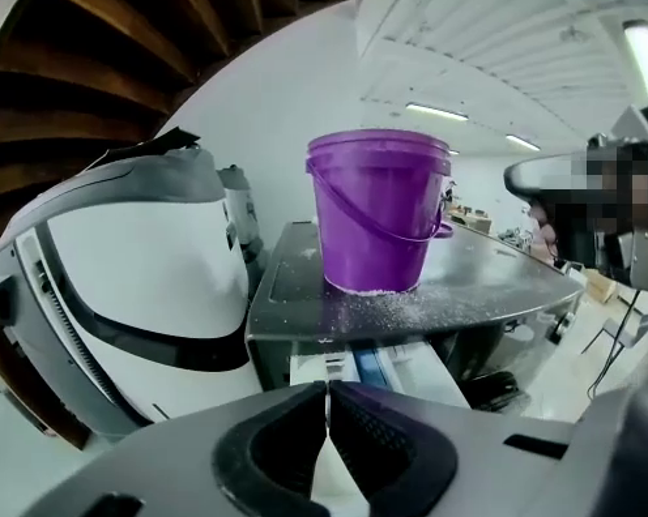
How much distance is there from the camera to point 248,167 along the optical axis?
1.290m

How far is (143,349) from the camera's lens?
262mm

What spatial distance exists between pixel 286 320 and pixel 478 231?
641 mm

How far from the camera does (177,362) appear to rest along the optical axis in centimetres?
29.8

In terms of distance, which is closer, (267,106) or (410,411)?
(410,411)

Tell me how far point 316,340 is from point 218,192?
462 mm

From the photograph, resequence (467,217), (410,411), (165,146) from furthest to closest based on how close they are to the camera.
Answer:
(467,217), (165,146), (410,411)

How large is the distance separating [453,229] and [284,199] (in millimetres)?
1150

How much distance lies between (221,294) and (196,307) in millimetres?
60

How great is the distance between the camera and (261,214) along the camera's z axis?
141.5 cm

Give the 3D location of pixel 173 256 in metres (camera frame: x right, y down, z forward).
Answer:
(-0.253, -0.009, 0.285)

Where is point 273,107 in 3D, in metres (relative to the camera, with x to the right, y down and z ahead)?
(-0.334, -1.036, 1.175)

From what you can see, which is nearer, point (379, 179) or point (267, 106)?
point (379, 179)

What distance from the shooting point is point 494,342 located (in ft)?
0.583

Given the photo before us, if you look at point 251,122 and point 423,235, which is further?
point 251,122

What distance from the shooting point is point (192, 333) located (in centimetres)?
32.0

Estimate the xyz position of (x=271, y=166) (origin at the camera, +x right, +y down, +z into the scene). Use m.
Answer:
(-0.365, -0.651, 1.315)

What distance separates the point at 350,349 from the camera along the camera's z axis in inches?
6.77

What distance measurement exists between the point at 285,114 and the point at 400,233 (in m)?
1.444

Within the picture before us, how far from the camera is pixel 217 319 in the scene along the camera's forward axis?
14.30 inches

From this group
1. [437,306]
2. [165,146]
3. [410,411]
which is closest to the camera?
[410,411]

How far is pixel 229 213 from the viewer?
1.822 ft

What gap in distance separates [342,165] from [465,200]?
619.8 cm
